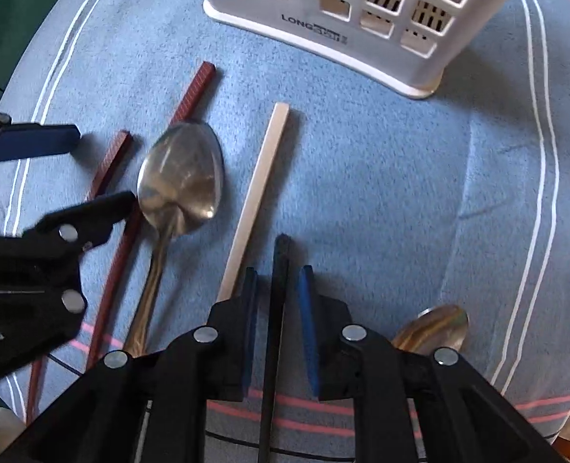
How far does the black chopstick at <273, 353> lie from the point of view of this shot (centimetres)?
13.3 cm.
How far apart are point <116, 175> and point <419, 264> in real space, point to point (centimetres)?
15.6 cm.
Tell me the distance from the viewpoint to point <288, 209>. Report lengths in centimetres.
13.3 cm.
